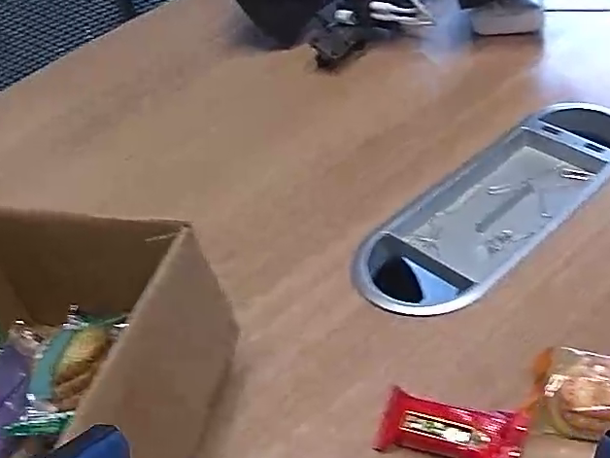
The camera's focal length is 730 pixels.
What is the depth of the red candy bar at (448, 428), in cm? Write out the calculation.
Actual size ≈ 7.2 cm
Edge pixels: (384, 410), (523, 450)
Size in pixels = √((523 − 384)² + (450 − 410)²) = 145 px
Distance = focal length × actual size ÷ size in pixels = 730 × 7.2 ÷ 145 = 36.2 cm
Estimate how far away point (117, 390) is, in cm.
28.7
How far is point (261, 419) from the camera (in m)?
0.379
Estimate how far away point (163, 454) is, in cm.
31.7
